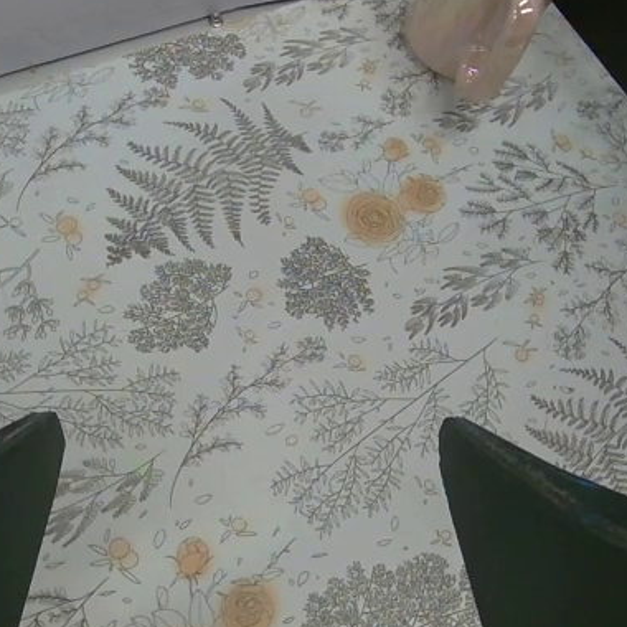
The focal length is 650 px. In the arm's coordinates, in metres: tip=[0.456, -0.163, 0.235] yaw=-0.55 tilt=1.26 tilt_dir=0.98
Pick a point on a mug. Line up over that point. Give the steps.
Mug: pixel (477, 7)
Where the gripper would land: (201, 533)
Error right in the picture ≈ 0.155 m
Error up in the picture ≈ 0.308 m
Picture right, in the arm's axes = (cos(yaw), sin(yaw)) = (cos(-0.55), sin(-0.55)) = (0.853, -0.523)
Picture up, in the arm's axes = (-sin(yaw), cos(yaw)) = (0.523, 0.853)
Move = error right × picture right + error up × picture up = 0.155 × (0.853, -0.523) + 0.308 × (0.523, 0.853) = (0.293, 0.182) m
Goal = tip + move = (0.456, -0.163) + (0.293, 0.182) = (0.749, 0.019) m
Distance to move = √(0.293² + 0.182²) = 0.345 m
Lined up before moving (within 0.02 m)? 0.345 ≥ 0.02, so no
